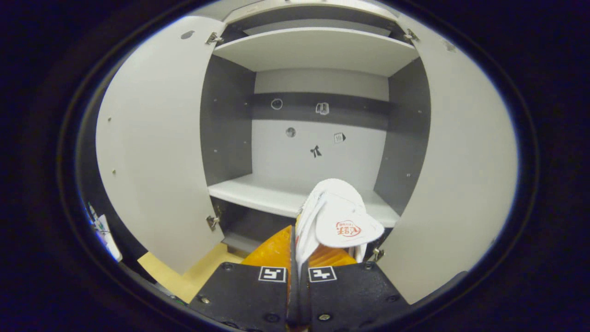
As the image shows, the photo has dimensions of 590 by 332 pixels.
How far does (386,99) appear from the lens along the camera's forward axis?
1.225 ft

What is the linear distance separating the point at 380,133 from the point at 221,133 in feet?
1.63

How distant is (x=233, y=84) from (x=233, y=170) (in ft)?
1.04

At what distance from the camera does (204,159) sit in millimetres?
324

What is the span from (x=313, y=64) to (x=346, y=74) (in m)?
0.12

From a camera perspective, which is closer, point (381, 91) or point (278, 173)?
point (381, 91)

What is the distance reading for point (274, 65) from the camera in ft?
1.29

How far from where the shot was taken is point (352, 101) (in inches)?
16.23

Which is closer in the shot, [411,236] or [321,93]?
[411,236]

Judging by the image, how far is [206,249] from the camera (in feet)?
1.07

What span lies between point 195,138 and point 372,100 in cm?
52.7

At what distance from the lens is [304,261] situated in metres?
0.09

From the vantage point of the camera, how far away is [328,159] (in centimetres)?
50.8

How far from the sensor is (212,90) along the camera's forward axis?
28.1 centimetres

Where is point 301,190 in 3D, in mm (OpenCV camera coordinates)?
(16, 71, 438)

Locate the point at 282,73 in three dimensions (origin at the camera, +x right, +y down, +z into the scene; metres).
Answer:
(-0.051, -0.394, 0.429)

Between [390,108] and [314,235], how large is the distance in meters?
0.48

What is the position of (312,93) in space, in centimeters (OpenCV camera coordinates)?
(5.3, -29.1, 43.6)

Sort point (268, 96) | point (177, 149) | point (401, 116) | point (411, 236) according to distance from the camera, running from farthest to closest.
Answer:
point (268, 96) → point (401, 116) → point (177, 149) → point (411, 236)

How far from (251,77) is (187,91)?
0.30m

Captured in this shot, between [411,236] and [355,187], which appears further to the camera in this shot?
[355,187]

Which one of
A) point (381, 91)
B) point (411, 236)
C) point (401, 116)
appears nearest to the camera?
point (411, 236)

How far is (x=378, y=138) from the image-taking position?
0.43 metres
